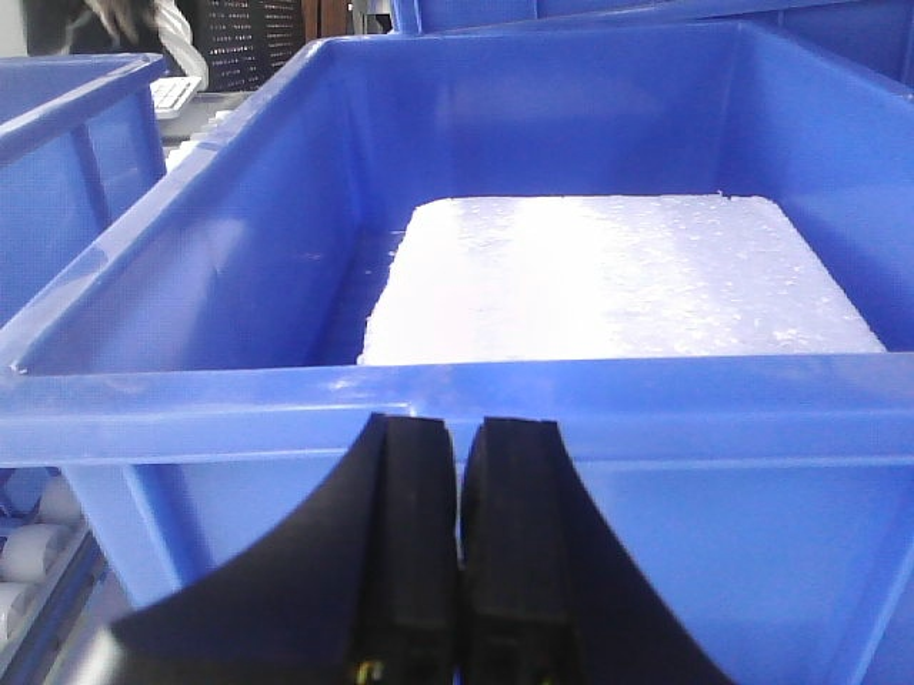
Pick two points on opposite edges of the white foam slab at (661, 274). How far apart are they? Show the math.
Actual size: about 23.5 cm
Opposite edges: (388, 282), (826, 270)
Size in pixels = sqrt((826 - 388)^2 + (282 - 270)^2) = 438 px
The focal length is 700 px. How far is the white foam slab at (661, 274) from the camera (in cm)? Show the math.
Distance from the camera = focal length * actual size / size in pixels = 700 * 23.5 / 438 = 37.6 cm
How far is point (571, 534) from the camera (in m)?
0.090
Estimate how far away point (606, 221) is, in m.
0.451
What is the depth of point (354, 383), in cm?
16.0
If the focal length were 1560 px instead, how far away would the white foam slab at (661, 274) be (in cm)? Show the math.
Distance from the camera = focal length * actual size / size in pixels = 1560 * 23.5 / 438 = 83.7 cm
